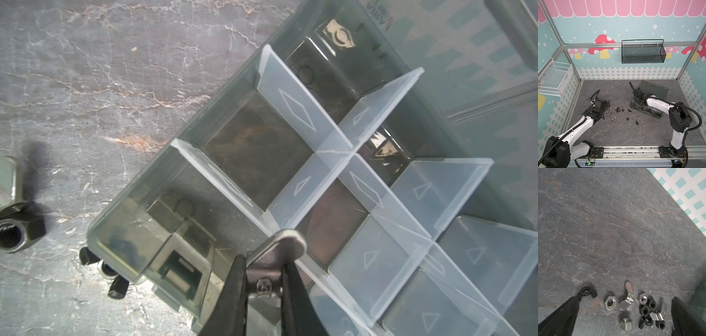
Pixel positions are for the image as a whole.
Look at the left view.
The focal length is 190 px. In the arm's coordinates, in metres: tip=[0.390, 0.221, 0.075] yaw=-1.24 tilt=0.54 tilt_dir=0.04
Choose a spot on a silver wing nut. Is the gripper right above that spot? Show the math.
Silver wing nut: pixel (279, 244)
Going straight down, the gripper lands at: (266, 270)
Offset right in the image: about 0.003 m
Offset up in the image: about 0.017 m
Image right, in the arm's axes = (cos(yaw), sin(yaw)) = (cos(-1.24), sin(-1.24)) = (0.325, -0.946)
Image up, in the arm's axes = (-sin(yaw), cos(yaw)) = (0.946, 0.325)
Move = offset right * image right + offset up * image up = 0.003 * (0.325, -0.946) + 0.017 * (0.946, 0.325) = (0.017, 0.003) m
Goal = tip + move = (0.390, 0.221) + (0.017, 0.003) = (0.407, 0.224) m
Length of the move = sqrt(0.017^2 + 0.003^2) = 0.017 m
Lined up (within 0.02 m)? 0.017 < 0.02, so yes
